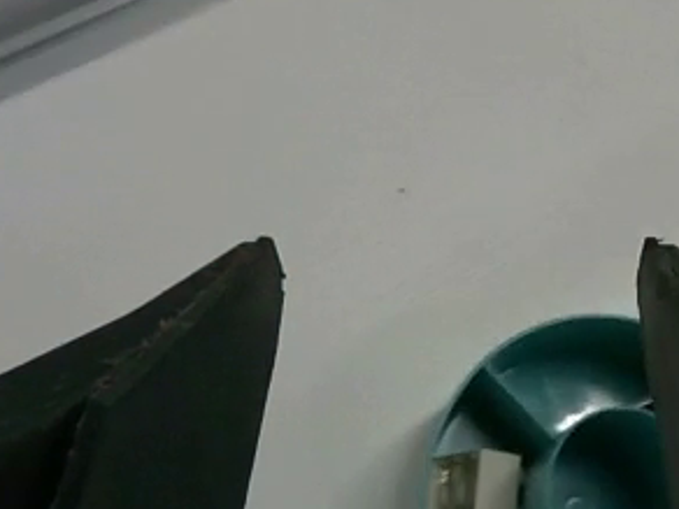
Prompt: What depth would a depth sensor at the camera report for the spot at (x=466, y=122)?
Response: About 0.520 metres.

Prompt: Depth ordering question: the spot at (x=635, y=442) in front of the spot at (x=338, y=470) relative to the camera? Answer yes or no.
Response: Yes.

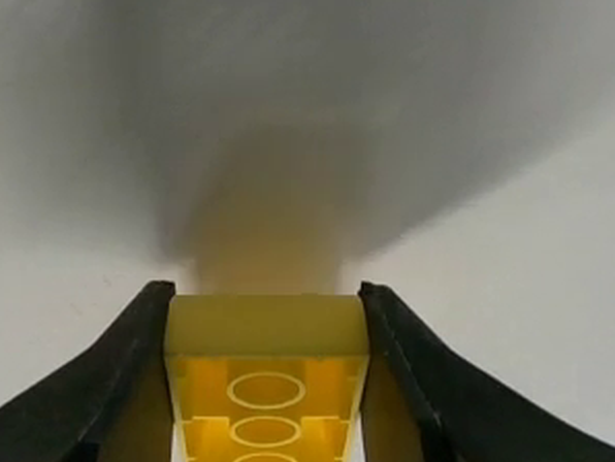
Prompt: What depth would a depth sensor at the camera report for the spot at (x=475, y=403)?
Response: About 0.090 metres.

Prompt: Depth ordering question: the spot at (x=178, y=50) in front of the spot at (x=60, y=351) relative to the camera? Answer yes or no.
Response: Yes.

